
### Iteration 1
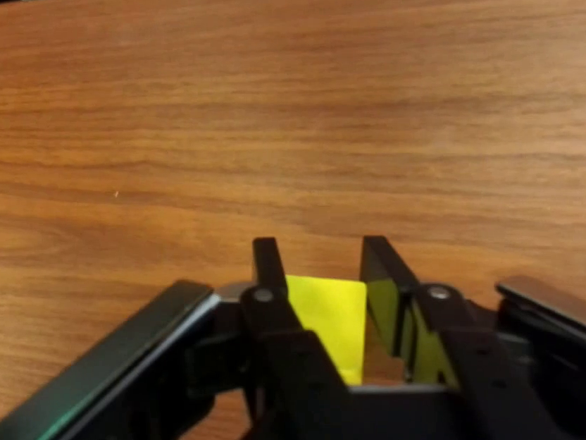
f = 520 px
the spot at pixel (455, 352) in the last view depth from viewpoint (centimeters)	10.2
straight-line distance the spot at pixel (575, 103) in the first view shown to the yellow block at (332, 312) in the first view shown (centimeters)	11.5

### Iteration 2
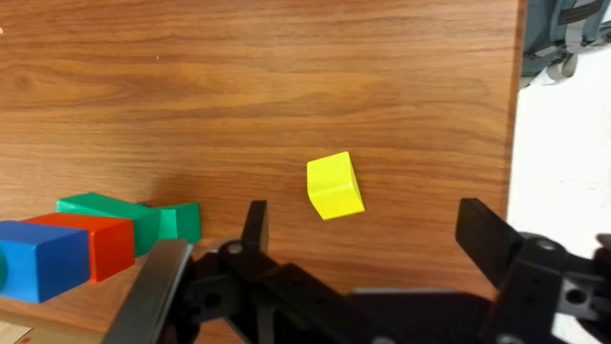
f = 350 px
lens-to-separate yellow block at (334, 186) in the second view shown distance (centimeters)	21.2
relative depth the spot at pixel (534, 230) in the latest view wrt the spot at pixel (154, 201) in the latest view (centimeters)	63.1
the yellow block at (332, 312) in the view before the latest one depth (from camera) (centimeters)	16.7
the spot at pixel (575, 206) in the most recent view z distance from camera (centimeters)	88.2
